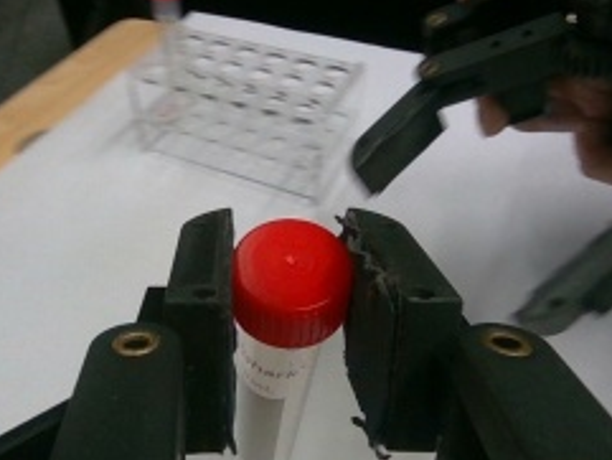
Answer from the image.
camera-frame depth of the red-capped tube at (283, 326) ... 8.7 cm
